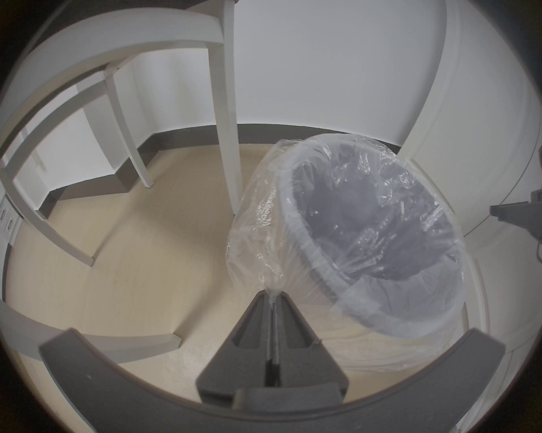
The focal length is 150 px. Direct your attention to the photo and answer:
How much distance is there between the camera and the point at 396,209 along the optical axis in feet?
0.545

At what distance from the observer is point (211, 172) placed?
48.6cm

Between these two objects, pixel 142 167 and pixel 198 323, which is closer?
pixel 198 323

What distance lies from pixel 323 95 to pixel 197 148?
580 millimetres

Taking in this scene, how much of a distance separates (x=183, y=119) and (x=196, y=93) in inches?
4.90

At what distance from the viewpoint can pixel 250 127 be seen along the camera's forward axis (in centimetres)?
55.8

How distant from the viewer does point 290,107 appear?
1.634ft

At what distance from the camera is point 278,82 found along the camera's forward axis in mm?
417

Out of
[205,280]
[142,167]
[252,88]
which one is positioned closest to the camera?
[205,280]

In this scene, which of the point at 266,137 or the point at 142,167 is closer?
the point at 142,167

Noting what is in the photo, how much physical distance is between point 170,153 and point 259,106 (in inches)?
17.61

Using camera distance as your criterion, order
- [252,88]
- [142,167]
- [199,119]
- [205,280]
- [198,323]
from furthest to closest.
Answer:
[199,119]
[252,88]
[142,167]
[205,280]
[198,323]

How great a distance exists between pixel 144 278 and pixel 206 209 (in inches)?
9.50

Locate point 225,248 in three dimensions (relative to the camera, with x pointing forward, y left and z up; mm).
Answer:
(330, 108, -74)

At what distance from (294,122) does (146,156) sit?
26.07 inches

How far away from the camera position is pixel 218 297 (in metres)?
0.263

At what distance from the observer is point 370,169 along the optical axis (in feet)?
0.547

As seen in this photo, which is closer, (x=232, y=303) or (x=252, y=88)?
(x=232, y=303)

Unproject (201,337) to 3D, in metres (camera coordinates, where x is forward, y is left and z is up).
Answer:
(0.212, 0.133, -0.230)

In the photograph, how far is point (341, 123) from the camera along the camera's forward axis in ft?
1.802

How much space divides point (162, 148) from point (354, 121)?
0.920 meters

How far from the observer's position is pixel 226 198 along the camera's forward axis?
16.52 inches

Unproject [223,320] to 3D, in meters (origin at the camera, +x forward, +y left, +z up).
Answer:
(0.238, 0.091, -0.200)
